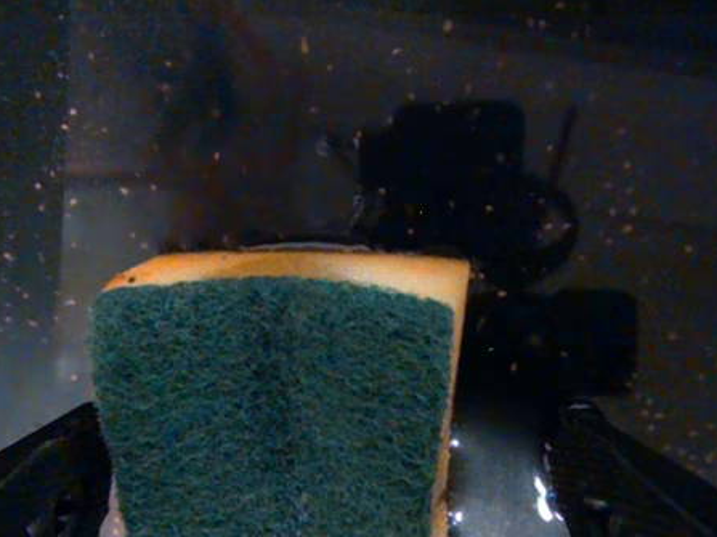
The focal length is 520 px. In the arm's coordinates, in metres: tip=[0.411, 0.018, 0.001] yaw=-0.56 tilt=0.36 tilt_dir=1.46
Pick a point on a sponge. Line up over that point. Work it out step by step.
Sponge: at (271, 401)
Going straight down, the gripper lands at: (325, 433)
Gap right in the image ≈ -0.007 m
Gap up in the image ≈ 0.012 m
Image right, in the arm's axes = (cos(yaw), sin(yaw)) = (cos(-0.56), sin(-0.56)) = (0.847, -0.531)
Image up, in the arm's axes = (-sin(yaw), cos(yaw)) = (0.531, 0.847)
Move = gap right × image right + gap up × image up = -0.007 × (0.847, -0.531) + 0.012 × (0.531, 0.847) = (0.000, 0.014) m
Goal = tip + move = (0.411, 0.018) + (0.000, 0.014) = (0.411, 0.032) m
Length of the move = √(0.000² + 0.014²) = 0.014 m
Lined up to begin with (within 0.02 m)? 0.014 < 0.02, so yes
